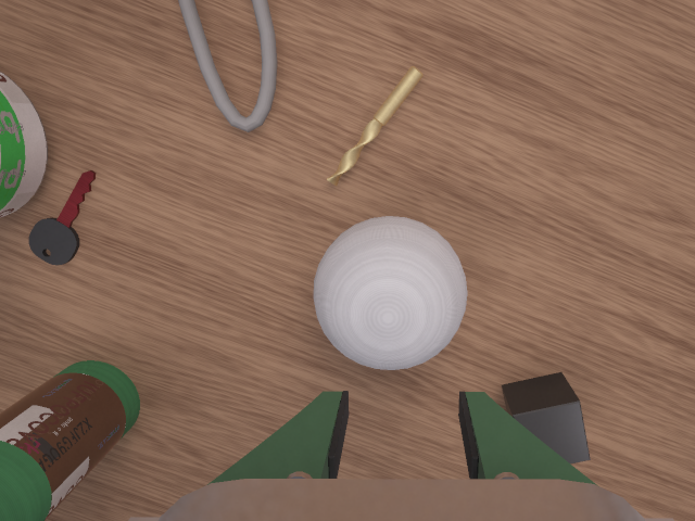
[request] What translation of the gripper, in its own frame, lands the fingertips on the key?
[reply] 16.5 centimetres to the left, 2.1 centimetres up and 12.9 centimetres forward
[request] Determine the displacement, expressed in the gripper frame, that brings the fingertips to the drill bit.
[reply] 1.2 centimetres to the left, 7.1 centimetres up and 12.6 centimetres forward
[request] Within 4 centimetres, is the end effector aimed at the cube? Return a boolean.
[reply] false
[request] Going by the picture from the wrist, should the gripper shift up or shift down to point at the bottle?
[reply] down
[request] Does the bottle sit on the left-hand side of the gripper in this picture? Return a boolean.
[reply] true
